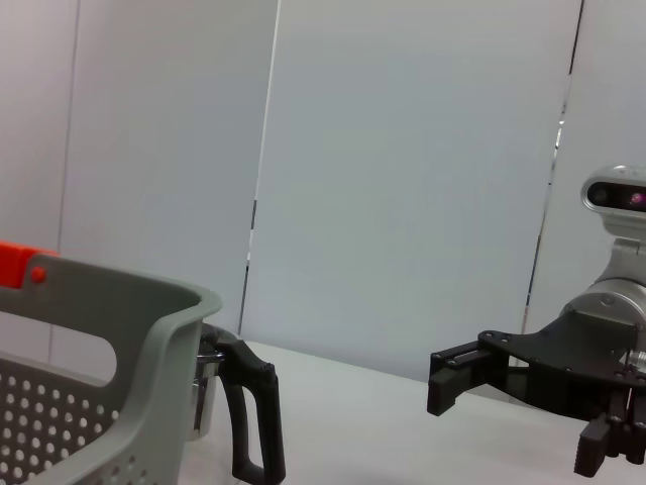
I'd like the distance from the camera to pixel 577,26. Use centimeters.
75.5 cm
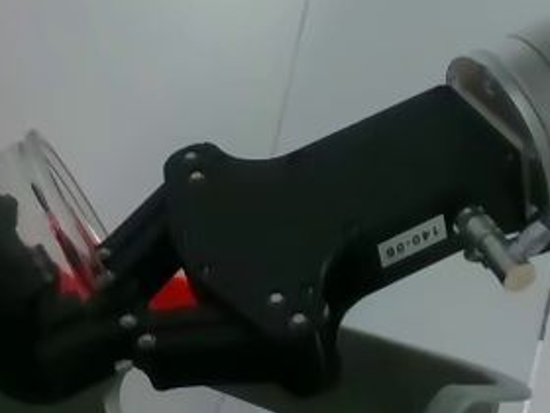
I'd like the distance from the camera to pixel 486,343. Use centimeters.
87.2 cm
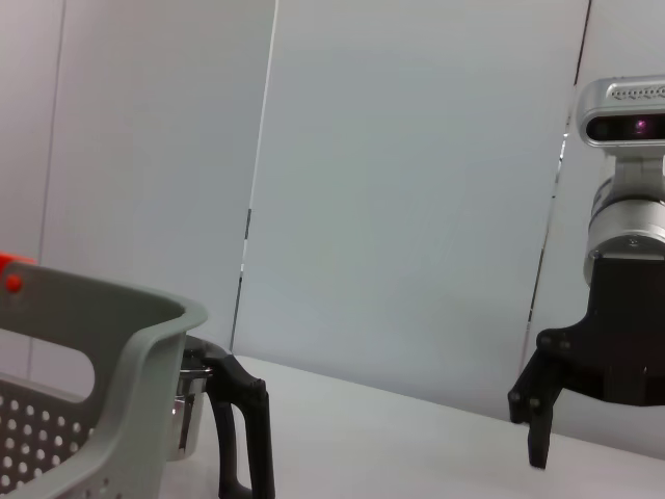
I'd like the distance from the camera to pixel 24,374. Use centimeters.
51.9 cm
